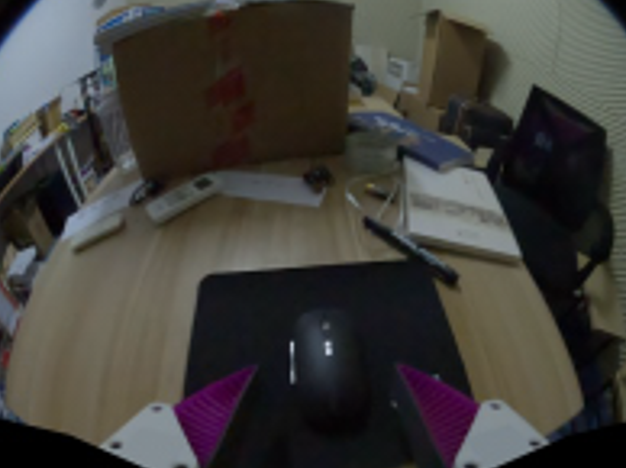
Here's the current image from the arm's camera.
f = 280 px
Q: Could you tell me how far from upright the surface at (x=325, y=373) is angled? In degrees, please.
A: 77
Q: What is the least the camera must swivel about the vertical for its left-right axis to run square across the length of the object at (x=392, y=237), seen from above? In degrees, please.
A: 41
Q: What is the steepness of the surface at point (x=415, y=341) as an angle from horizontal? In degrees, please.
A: 1
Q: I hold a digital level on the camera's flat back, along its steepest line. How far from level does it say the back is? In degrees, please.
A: 49
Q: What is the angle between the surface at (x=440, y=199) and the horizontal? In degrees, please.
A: 1
